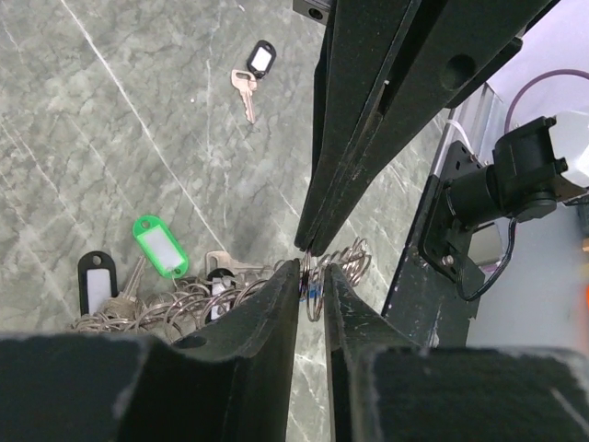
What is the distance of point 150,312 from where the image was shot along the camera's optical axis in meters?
0.266

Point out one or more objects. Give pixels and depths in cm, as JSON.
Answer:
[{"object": "loose key", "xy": [247, 87], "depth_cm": 36.9}, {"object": "green-tagged key", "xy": [159, 246], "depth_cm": 28.1}, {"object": "black-tagged key", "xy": [98, 274], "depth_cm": 25.9}, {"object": "table", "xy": [49, 137], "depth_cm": 27.0}]

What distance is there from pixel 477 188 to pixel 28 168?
40.9 centimetres

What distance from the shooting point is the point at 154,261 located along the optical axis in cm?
27.8

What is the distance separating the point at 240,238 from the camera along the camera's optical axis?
0.322 meters

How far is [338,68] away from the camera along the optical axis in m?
0.107

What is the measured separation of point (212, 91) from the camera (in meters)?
0.348

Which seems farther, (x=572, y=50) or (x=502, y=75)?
(x=502, y=75)

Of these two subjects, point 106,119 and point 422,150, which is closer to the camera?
point 106,119

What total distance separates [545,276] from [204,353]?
63.8cm

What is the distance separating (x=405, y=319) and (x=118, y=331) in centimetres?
26.0

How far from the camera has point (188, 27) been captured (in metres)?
0.355

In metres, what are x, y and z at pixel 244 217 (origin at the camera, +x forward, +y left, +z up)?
(0.329, 0.040, 0.003)

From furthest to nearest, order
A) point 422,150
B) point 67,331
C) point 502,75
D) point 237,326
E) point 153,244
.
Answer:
1. point 502,75
2. point 422,150
3. point 153,244
4. point 67,331
5. point 237,326

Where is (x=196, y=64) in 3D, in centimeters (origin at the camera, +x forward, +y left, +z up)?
(34.8, 8.3, 13.4)

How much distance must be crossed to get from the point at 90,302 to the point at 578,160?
399 mm

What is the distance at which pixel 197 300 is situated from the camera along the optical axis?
28.7 cm

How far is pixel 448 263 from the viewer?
1.412 ft
